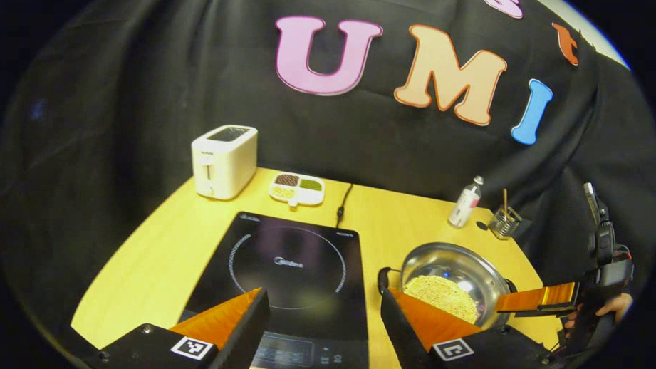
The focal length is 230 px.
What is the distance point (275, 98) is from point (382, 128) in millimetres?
342

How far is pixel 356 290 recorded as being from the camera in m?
0.336

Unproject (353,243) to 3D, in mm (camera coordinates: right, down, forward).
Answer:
(51, 133, 440)

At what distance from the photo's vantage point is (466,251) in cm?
39.9

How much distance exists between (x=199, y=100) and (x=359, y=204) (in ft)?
2.155

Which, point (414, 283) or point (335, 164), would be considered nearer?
point (414, 283)

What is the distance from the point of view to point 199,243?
39.3cm

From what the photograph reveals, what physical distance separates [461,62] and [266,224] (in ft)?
2.385

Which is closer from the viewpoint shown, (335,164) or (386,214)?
(386,214)

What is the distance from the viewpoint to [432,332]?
79 millimetres

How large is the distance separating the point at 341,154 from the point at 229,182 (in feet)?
1.169

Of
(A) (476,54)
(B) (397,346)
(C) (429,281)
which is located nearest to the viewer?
(B) (397,346)

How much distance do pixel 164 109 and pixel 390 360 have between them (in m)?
0.936

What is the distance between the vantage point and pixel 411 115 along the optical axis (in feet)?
2.037

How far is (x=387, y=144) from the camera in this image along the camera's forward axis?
2.233 feet

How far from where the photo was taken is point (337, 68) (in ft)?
1.902

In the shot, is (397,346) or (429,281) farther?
(429,281)

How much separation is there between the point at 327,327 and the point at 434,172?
63.6 cm

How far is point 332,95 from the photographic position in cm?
62.1

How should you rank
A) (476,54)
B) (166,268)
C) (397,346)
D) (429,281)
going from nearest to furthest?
(397,346) → (166,268) → (429,281) → (476,54)

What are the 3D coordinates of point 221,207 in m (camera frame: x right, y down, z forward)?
(-0.265, 0.063, 0.523)

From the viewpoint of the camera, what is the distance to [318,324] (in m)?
0.268

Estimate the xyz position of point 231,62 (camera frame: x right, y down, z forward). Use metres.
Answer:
(-0.306, -0.447, 0.583)
